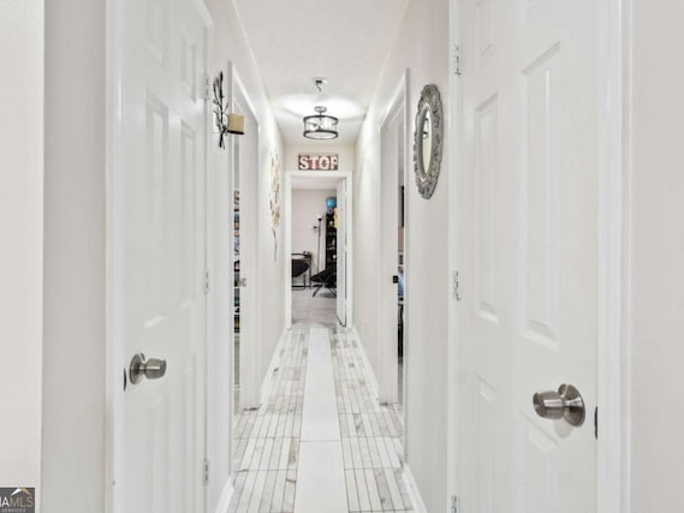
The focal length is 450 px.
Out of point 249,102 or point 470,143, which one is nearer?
point 470,143

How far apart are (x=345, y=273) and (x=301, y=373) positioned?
218 centimetres

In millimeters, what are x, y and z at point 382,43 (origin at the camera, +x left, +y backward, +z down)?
(-264, -2925, -1372)

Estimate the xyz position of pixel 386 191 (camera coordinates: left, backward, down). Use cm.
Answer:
(-35, -359, -51)

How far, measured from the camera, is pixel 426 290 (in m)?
2.05

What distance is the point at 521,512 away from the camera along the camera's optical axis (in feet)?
3.48

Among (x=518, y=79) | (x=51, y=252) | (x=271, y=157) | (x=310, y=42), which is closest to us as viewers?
(x=51, y=252)

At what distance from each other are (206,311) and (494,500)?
48.6 inches

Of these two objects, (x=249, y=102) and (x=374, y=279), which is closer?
(x=249, y=102)

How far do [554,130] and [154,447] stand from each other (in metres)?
1.29

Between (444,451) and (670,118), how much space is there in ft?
4.67

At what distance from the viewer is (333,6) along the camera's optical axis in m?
2.44

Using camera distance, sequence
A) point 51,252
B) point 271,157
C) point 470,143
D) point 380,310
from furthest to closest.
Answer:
1. point 271,157
2. point 380,310
3. point 470,143
4. point 51,252

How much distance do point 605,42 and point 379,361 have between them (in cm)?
305

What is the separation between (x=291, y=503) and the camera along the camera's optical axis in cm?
215

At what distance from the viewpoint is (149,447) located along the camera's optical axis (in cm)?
123

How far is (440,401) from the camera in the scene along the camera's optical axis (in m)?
1.77

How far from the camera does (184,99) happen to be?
1534mm

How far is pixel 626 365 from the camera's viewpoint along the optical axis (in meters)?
0.68

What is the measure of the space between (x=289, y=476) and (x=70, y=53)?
2217mm

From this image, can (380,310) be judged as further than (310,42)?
Yes

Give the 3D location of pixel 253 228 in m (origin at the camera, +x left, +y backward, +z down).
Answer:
(0.66, -3.36, -0.20)

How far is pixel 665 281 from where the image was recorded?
61 cm
